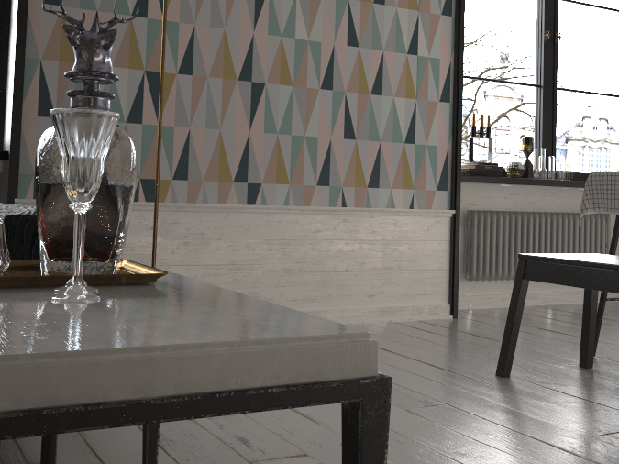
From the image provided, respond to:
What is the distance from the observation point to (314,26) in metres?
4.05

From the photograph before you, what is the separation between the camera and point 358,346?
31.5 inches

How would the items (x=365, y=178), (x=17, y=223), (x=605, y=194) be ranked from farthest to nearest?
(x=365, y=178) → (x=605, y=194) → (x=17, y=223)

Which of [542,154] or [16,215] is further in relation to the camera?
[542,154]

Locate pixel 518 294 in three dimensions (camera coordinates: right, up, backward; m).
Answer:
(0.76, -0.23, -2.98)

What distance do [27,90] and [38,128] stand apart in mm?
169

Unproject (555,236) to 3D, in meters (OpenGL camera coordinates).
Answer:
(1.55, -0.03, -5.10)

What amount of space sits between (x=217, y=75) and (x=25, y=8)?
0.90 m

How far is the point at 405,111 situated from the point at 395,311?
1.07 m

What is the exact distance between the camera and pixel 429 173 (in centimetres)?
442

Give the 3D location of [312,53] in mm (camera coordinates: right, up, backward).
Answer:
(13, 903, -4053)

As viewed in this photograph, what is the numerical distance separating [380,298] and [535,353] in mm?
997

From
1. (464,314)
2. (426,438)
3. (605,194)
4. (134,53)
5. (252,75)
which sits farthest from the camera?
(464,314)

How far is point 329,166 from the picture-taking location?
4133mm

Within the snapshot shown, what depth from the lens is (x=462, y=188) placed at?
489 cm

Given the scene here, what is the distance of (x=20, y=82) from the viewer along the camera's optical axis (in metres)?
3.39

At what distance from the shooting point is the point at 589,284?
8.82 ft

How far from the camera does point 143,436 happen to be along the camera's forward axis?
4.73ft

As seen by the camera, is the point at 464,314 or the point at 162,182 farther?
the point at 464,314

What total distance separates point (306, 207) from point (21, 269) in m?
2.79

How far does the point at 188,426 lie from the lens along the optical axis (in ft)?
7.55

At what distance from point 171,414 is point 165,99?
315 cm
